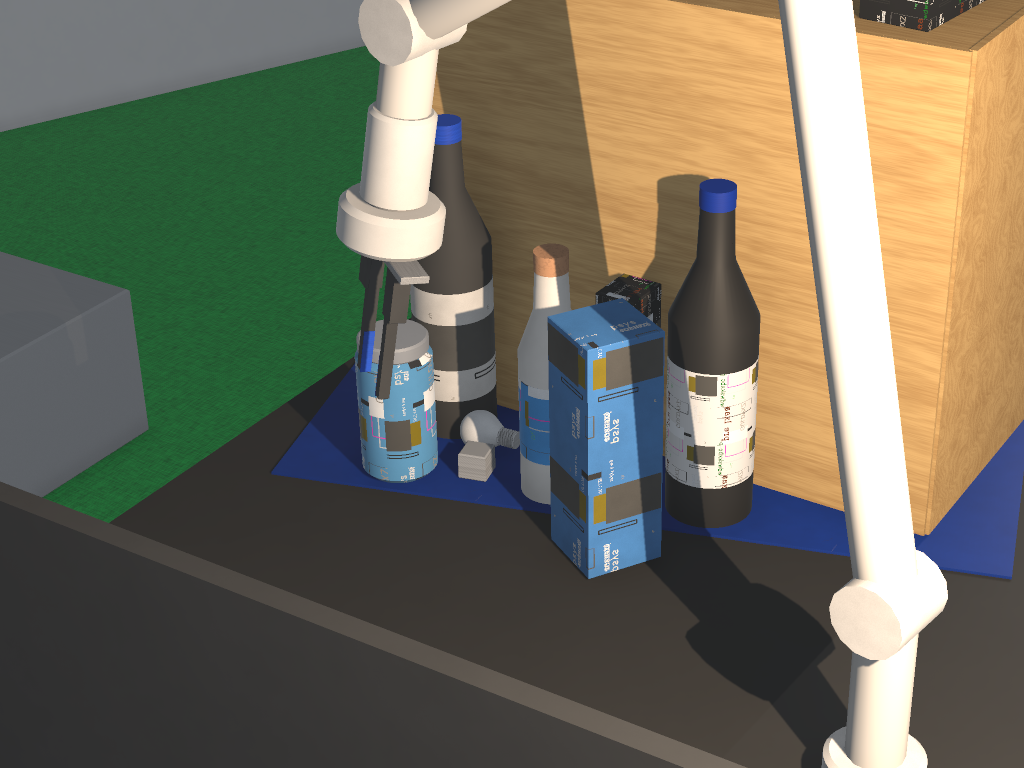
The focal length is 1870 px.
* **estimated depth of the bulb at pixel column 487, row 430:** 5.6 ft.
* **the box at pixel column 606, row 435 depth from viewpoint:** 4.9 ft.
* **the cube at pixel column 476, row 461 depth (from camera):** 5.5 ft.
* **nearest pick (the spot at pixel column 947, row 284, the spot at pixel column 137, row 67):** The spot at pixel column 947, row 284.
* **the spot at pixel column 143, row 365 depth from viewpoint:** 11.8 ft.
* **Euclidean distance the box at pixel column 606, row 435 to the cube at pixel column 476, row 461:** 0.7 ft.
